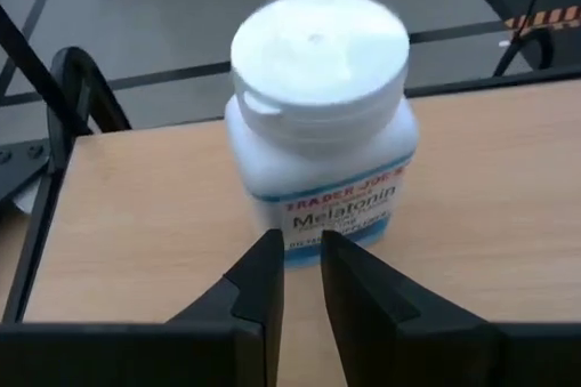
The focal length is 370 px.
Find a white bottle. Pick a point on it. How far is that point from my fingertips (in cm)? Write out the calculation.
Where the fingertips would meet: pixel (298, 250), depth ≈ 11.0 cm
White bottle: pixel (321, 122), depth ≈ 7.6 cm
Ahead = object depth - fingertip depth = 7.6 - 11.0 = -3.4 cm
Right of the fingertips ≈ 0.2 cm
Down from the fingertips ≈ -3.2 cm
Straight-line distance = √(ahead² + right² + down²) = √((-3.4)² + 0.2² + (-3.2)²) = 4.7 cm
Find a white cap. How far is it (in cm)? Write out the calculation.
Pixel: (321, 43)
Edges: (234, 77), (408, 51)
Apparent size = √((408 - 234)² + (77 - 51)²) = 176 px
Physical size ≈ 3.7 cm
Distance from the camera = focal length × physical size / apparent size = 370 × 3.7 / 176 = 7.8 cm
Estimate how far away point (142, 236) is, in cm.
15.1
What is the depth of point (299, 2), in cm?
8.6
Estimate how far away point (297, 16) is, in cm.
8.4
